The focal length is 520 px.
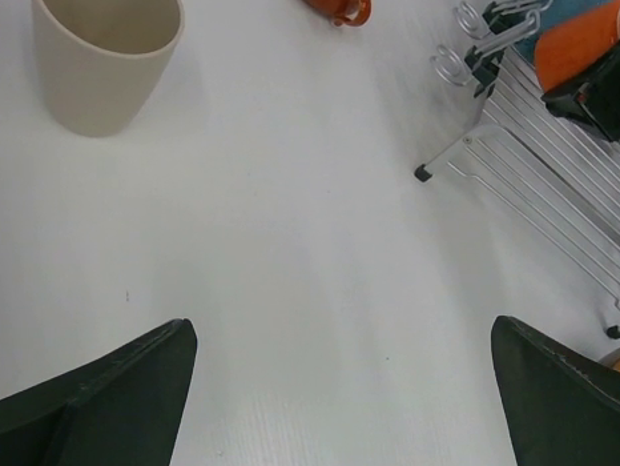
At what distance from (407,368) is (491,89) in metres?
0.28

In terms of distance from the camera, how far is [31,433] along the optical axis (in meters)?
0.07

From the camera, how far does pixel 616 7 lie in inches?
18.99

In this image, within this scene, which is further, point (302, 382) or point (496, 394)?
point (496, 394)

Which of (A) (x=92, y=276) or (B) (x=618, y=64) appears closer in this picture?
(A) (x=92, y=276)

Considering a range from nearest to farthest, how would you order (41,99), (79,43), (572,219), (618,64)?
(79,43) < (41,99) < (618,64) < (572,219)

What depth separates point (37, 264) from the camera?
0.32 meters

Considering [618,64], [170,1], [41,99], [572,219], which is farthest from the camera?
[572,219]

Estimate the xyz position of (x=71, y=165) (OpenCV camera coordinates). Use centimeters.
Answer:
(-15.9, -4.4, 35.7)

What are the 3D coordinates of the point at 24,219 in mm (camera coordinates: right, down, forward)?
(-176, -8, 331)

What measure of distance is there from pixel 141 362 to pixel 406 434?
32.9 cm

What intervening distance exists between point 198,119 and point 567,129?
0.50 metres

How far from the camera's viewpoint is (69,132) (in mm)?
365

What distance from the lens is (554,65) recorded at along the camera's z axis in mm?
527

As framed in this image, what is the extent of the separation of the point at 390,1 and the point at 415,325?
0.38 meters

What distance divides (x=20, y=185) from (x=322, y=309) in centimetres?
22.2

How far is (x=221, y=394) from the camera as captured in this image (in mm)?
343

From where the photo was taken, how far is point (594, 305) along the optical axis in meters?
0.57

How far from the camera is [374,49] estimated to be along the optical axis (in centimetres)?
55.1

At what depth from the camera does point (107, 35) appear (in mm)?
361

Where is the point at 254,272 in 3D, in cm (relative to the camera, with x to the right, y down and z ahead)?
(-4.1, 3.0, 38.9)

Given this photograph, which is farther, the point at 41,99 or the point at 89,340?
the point at 41,99

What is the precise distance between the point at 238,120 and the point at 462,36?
0.35 meters
